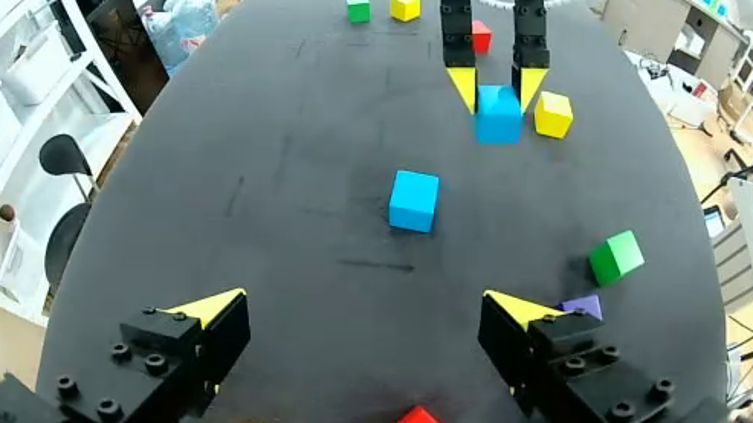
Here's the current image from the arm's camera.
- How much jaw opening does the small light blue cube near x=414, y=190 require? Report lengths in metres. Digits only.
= 0.03
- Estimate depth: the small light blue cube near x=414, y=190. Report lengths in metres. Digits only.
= 0.22
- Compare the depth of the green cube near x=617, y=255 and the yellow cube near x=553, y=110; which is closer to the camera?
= green cube
